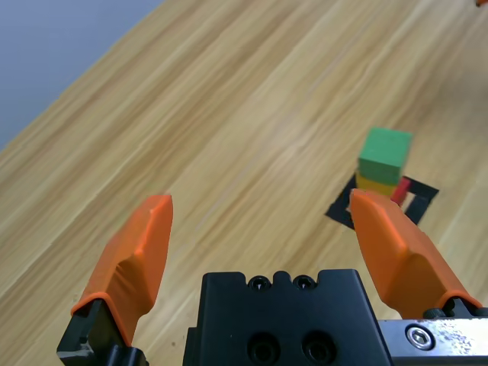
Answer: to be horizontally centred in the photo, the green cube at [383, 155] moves left.
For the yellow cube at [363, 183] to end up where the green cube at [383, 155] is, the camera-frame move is 0.1 centimeters right, 2.6 centimeters up and 4.7 centimeters back.
